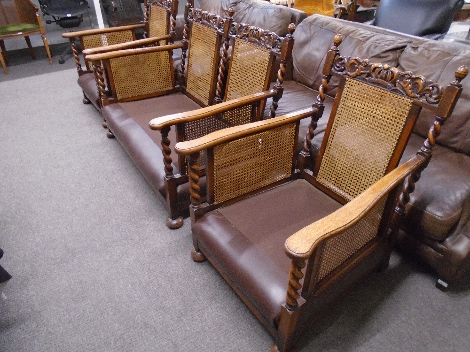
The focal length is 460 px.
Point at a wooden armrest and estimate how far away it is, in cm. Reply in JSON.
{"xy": [348, 212], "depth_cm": 143.1}
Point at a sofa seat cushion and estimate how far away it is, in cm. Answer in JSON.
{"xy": [262, 239], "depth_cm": 168.1}
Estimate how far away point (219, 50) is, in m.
2.39
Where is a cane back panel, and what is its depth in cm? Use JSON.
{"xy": [362, 138], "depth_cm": 173.3}
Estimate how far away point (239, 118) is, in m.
2.16
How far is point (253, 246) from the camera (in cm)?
165.7
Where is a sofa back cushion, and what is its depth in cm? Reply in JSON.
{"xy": [350, 45], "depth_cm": 236.9}
